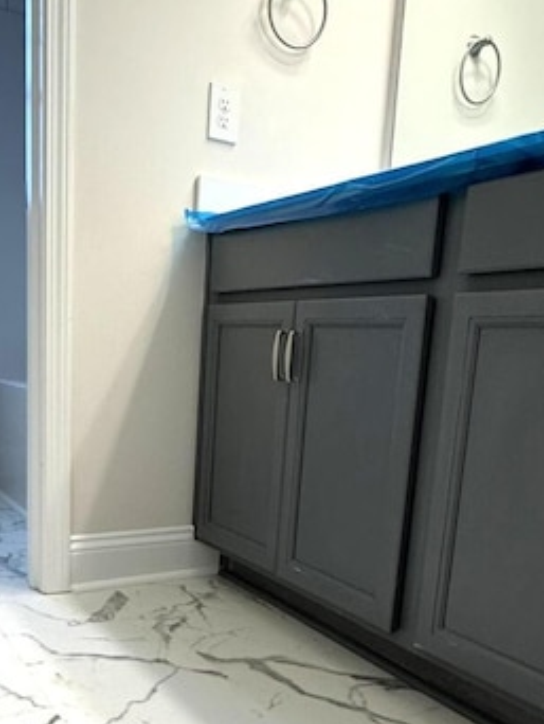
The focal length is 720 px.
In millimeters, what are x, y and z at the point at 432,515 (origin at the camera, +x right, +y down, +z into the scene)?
(245, 249, 1105)

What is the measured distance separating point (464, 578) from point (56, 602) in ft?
2.94

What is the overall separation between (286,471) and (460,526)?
1.42 ft

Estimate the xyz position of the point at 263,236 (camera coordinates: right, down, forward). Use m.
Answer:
(-0.02, -0.23, 1.53)

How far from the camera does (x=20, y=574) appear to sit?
5.36ft

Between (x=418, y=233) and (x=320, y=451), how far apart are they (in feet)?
1.35

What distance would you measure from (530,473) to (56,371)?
984 mm

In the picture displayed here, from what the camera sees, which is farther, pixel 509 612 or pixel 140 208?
pixel 140 208

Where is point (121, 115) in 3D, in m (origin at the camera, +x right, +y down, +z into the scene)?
(-0.32, -0.49, 1.61)

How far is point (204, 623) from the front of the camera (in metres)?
1.42

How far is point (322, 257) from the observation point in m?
1.38

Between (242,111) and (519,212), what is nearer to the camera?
(519,212)

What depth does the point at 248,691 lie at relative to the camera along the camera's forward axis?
114 cm

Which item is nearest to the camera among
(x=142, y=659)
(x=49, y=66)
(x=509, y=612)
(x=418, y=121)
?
(x=509, y=612)

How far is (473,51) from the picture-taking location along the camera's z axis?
1977 millimetres

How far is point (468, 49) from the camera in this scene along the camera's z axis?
1.98 meters

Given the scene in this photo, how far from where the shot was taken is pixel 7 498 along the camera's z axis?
244cm

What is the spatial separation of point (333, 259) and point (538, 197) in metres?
0.41

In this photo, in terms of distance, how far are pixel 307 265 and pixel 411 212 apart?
263 millimetres

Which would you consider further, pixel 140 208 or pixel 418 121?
pixel 418 121

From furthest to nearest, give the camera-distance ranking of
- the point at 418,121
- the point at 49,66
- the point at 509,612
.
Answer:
the point at 418,121 → the point at 49,66 → the point at 509,612

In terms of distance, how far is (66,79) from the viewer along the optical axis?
154 cm

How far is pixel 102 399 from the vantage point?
63.1 inches
